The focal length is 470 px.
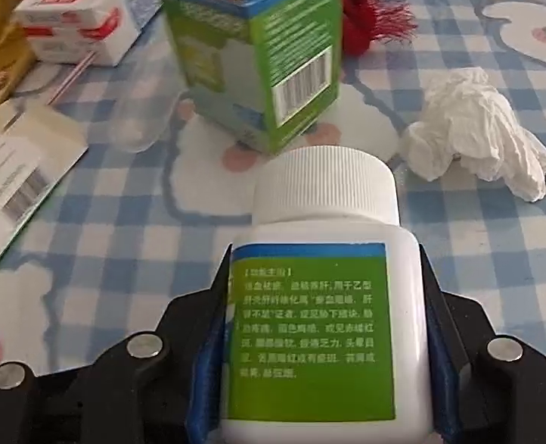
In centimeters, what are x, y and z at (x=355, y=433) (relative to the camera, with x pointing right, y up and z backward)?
(1.3, -3.7, -7.4)

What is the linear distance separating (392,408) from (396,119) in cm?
15.2

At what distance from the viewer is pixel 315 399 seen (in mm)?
77

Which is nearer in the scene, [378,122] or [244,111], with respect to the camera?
[244,111]

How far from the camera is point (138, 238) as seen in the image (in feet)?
0.61

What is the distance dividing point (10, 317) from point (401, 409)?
0.16 m

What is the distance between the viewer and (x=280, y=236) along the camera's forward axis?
9.3cm

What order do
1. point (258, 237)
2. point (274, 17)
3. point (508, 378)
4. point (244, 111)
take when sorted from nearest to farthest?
point (508, 378) < point (258, 237) < point (274, 17) < point (244, 111)

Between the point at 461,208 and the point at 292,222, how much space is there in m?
0.10

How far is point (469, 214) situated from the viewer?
6.76 inches

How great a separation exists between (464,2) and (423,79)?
8.1 cm

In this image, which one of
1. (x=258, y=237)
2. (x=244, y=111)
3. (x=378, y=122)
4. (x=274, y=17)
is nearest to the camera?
(x=258, y=237)

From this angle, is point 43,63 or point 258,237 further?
point 43,63

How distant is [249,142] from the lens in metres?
0.20

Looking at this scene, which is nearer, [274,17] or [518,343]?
[518,343]

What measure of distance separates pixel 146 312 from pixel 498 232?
0.14m

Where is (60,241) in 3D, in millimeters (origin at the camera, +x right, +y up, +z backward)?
(-92, -11, -188)

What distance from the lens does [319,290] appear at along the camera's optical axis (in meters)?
0.09

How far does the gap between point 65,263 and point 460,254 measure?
15.7 centimetres

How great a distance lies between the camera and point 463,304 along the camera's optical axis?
8.9 cm

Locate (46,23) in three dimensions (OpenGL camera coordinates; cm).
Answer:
(-13.2, 10.5, -22.4)

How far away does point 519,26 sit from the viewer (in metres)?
0.23

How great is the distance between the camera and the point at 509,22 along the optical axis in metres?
0.23
